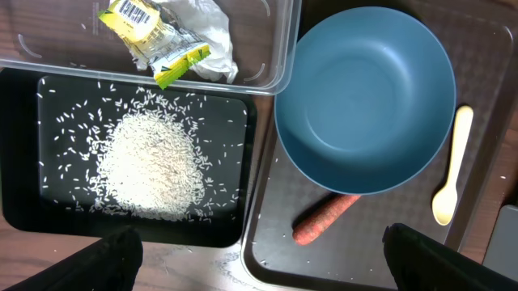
[request] If air were blown at the black tray at pixel [33, 213] from the outside inward toward the photo's middle, which way would the black tray at pixel [33, 213] be pushed, right or left?
A) left
B) right
[reply] B)
[request] Does the black tray at pixel [33, 213] appear somewhere other than left of the photo's centre?
A) yes
B) no
[reply] B)
